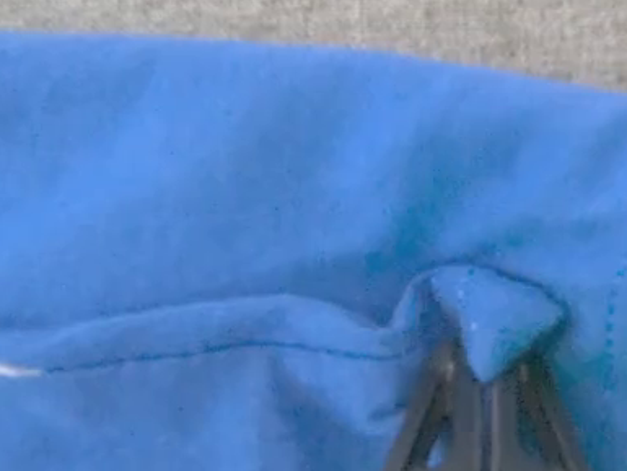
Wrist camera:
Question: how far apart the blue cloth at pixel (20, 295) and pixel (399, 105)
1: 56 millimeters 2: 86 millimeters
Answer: 1: 56 millimeters

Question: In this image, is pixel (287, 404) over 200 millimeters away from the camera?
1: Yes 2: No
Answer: 2: No

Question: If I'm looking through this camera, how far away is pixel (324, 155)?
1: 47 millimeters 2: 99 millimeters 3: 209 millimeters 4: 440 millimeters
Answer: 2: 99 millimeters

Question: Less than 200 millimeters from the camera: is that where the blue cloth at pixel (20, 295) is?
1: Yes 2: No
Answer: 1: Yes

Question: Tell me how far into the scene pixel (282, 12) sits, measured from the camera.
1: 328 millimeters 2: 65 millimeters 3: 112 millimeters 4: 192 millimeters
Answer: 3: 112 millimeters

